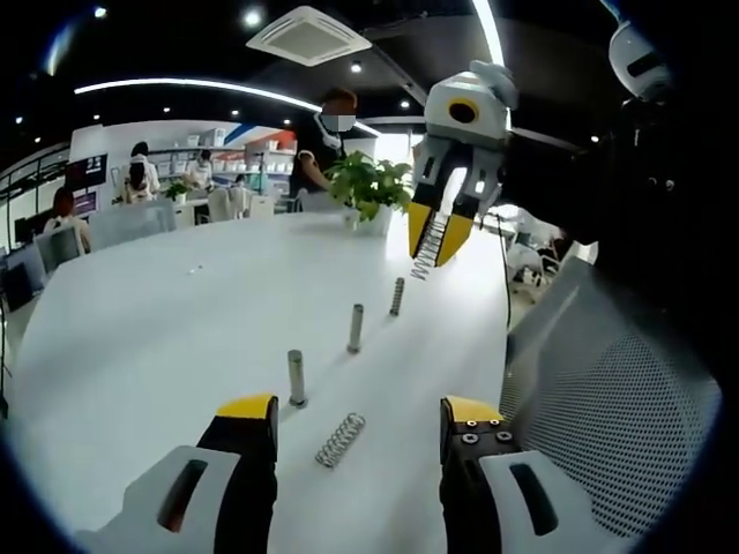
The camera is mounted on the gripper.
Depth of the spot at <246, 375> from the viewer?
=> I'd estimate 215 millimeters.
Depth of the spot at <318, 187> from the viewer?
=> I'd estimate 1463 millimeters.
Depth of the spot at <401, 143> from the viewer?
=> I'd estimate 4648 millimeters.
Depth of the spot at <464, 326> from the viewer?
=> I'd estimate 360 millimeters.
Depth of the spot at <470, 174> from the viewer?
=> I'd estimate 192 millimeters.
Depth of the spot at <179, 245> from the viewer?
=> I'd estimate 603 millimeters.
